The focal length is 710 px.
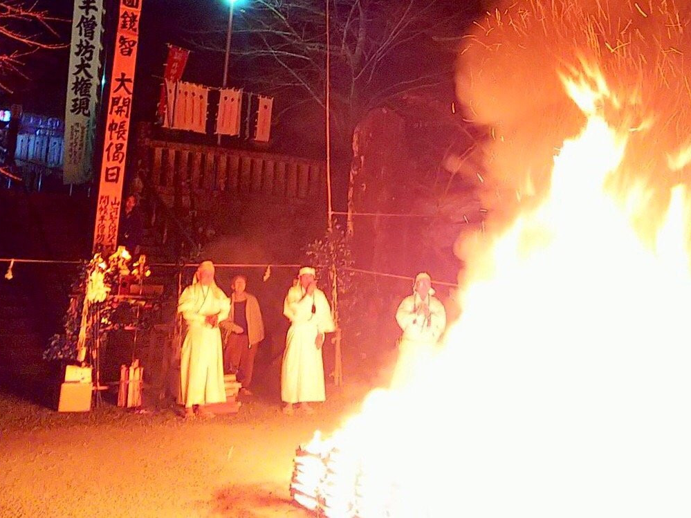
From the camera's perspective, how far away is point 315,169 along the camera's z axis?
1422 centimetres

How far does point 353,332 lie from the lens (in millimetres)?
11141

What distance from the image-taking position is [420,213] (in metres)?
13.1

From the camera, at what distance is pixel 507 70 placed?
12150mm

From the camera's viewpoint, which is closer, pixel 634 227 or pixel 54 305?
pixel 634 227

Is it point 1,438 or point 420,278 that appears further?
point 420,278

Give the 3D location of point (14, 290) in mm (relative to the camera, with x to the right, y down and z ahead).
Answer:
(-5619, 541, 12020)

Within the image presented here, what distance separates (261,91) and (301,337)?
7888 mm

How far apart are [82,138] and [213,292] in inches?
181

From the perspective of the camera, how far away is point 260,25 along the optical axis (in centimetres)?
1513

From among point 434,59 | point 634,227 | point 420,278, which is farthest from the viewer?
point 434,59

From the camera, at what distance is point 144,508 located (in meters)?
5.71

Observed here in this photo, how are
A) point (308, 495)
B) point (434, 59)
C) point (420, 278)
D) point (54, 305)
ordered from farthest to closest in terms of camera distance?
point (434, 59) → point (54, 305) → point (420, 278) → point (308, 495)

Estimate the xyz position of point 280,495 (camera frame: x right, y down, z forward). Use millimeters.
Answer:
(-562, 2044, 6119)

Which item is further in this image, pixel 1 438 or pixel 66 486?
pixel 1 438

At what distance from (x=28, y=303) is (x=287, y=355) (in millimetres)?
5210

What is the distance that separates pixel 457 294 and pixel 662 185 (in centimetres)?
354

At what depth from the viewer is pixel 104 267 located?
8.81 metres

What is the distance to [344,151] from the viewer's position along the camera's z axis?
13.5 m

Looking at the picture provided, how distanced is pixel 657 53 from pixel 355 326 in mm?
5674

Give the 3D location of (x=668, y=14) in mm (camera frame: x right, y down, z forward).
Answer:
(3638, -2758, 7993)

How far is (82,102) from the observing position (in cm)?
1149

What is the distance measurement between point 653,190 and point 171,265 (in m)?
6.53
